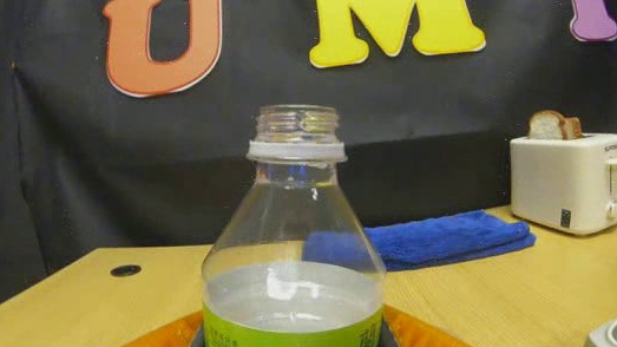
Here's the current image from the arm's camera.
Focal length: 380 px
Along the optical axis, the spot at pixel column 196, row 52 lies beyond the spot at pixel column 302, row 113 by 53.9 cm.
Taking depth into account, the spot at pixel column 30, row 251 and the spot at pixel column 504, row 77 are 102.2 cm apart.
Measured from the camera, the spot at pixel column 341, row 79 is 62.6 cm away.
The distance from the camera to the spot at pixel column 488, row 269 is 39.5 cm.
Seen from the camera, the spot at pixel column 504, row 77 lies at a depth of 61.1 cm.
